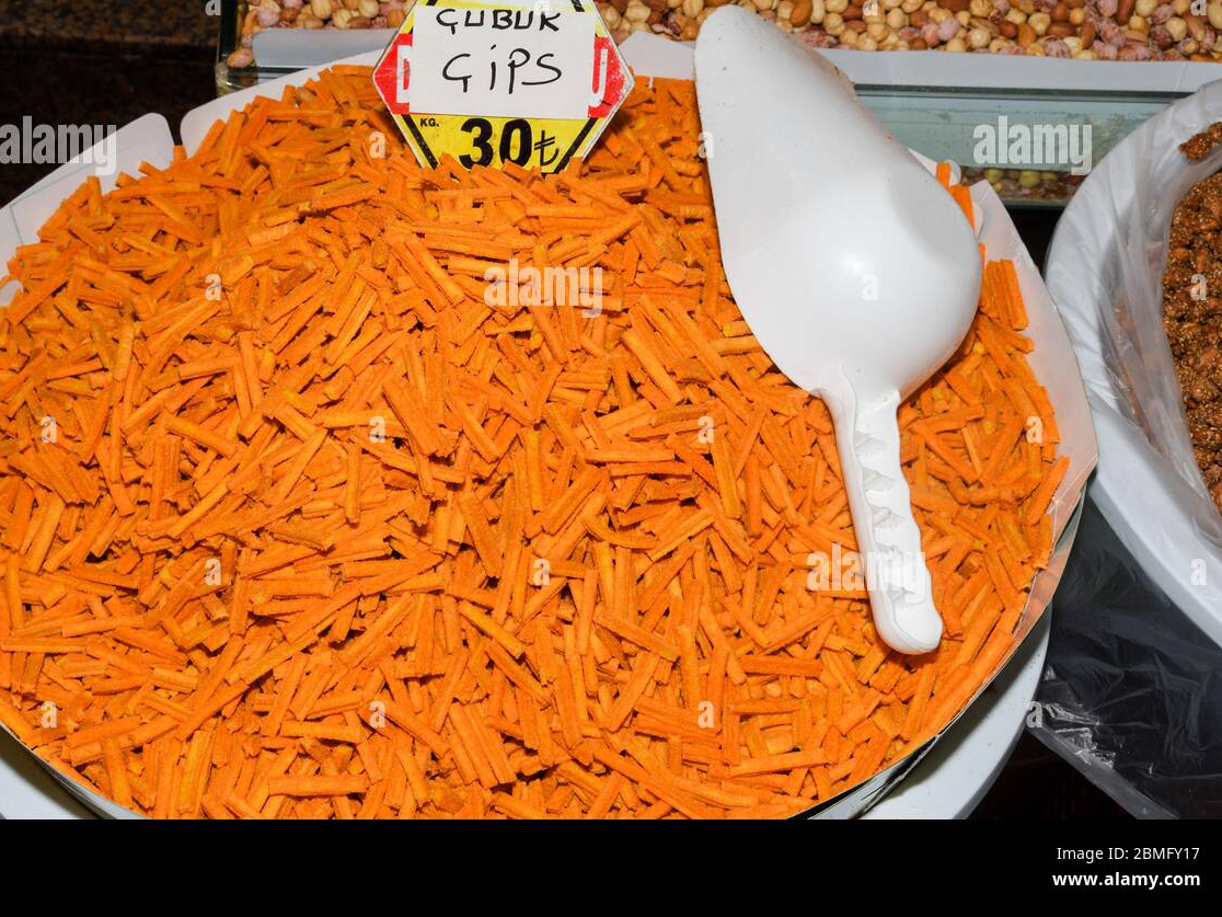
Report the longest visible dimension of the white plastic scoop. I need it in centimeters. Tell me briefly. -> That's around 26.4 cm.
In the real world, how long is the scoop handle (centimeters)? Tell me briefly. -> Around 10.8 cm, longest side.
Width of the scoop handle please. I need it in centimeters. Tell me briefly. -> 2.2 cm wide.
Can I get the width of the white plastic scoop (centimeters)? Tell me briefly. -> I'd say 9.8 cm.
